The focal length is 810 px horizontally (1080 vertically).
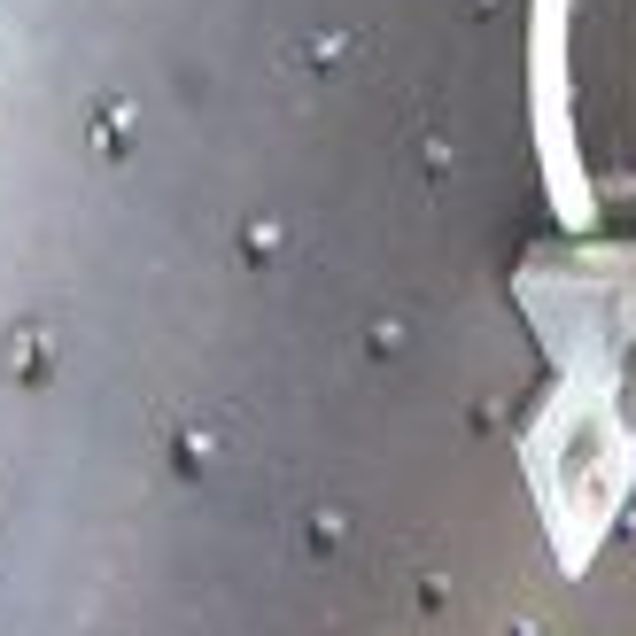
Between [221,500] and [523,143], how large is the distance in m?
0.074

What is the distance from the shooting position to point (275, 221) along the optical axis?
117 millimetres

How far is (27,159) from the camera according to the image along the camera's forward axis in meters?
0.098

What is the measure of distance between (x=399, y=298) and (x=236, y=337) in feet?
0.097

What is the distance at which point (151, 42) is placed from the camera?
0.106 m

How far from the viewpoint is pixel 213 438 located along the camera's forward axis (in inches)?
4.44

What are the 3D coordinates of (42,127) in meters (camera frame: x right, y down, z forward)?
(-0.035, -0.018, 0.099)

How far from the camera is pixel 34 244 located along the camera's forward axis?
0.098 m

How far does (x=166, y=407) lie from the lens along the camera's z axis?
0.109 metres

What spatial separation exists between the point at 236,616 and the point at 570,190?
0.074 meters

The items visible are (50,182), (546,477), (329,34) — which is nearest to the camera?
(50,182)

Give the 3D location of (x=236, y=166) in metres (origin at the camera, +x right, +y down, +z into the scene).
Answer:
(-0.012, -0.016, 0.114)

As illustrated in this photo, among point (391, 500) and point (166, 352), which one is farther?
point (391, 500)

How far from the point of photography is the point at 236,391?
11.5 cm

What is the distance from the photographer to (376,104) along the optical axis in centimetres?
12.6

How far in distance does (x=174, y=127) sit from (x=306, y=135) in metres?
0.021

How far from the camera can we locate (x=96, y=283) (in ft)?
0.339

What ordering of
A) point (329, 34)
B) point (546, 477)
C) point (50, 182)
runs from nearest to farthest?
point (50, 182)
point (329, 34)
point (546, 477)

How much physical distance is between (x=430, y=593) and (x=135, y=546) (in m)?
0.055

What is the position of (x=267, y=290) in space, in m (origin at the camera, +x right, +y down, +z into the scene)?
(-0.007, -0.003, 0.117)

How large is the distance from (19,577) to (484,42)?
0.100m

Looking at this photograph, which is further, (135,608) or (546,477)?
(546,477)

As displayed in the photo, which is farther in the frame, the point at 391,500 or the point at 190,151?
the point at 391,500
